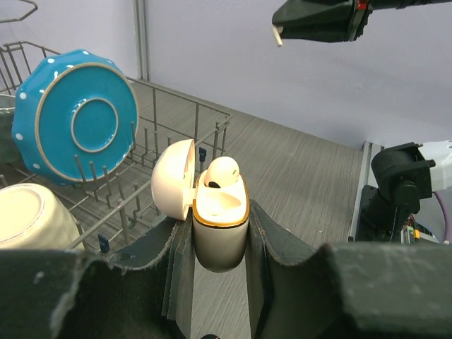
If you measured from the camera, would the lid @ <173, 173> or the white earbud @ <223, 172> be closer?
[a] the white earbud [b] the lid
b
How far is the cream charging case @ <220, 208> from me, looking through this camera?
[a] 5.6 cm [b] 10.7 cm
b
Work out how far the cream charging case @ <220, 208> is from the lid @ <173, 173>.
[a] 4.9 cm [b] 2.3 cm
b
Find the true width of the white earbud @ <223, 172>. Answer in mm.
15 mm.
